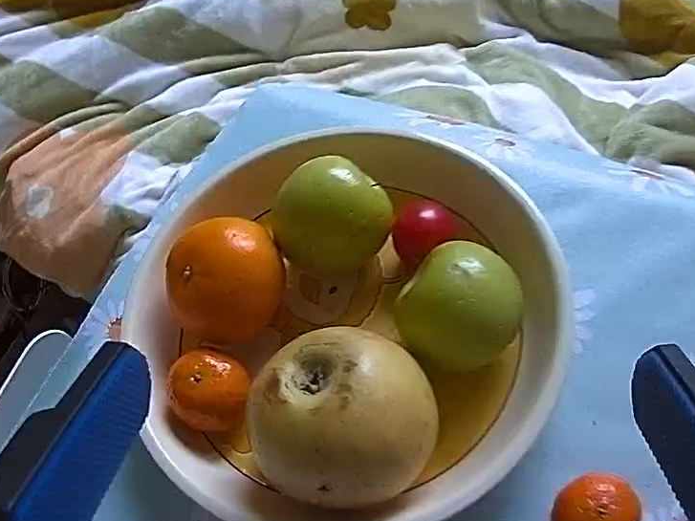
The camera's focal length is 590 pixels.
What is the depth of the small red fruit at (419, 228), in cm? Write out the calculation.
Real size: about 3.0 cm
Edge pixels: (394, 246), (447, 210)
Apparent size = sqrt((447 - 394)^2 + (246 - 210)^2) = 64 px
Distance from the camera = focal length * real size / apparent size = 590 * 3.0 / 64 = 27.7 cm
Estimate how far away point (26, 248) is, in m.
0.621
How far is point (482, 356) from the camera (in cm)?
22.1
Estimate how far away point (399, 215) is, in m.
0.274
